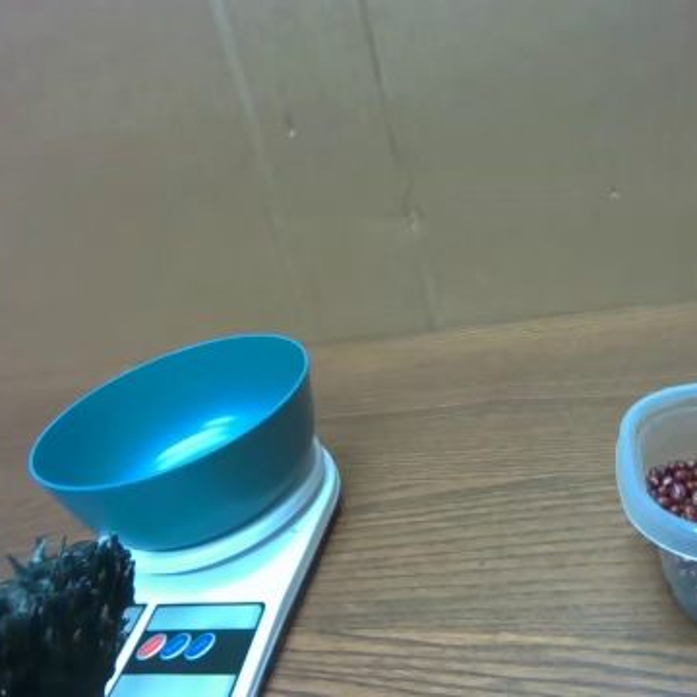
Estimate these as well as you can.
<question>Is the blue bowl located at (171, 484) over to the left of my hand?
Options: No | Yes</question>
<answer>Yes</answer>
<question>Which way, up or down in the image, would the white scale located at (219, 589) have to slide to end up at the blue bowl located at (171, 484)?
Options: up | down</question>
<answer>up</answer>
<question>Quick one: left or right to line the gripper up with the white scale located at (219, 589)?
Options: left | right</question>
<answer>left</answer>
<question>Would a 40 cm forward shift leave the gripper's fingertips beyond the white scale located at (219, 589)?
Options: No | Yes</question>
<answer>Yes</answer>
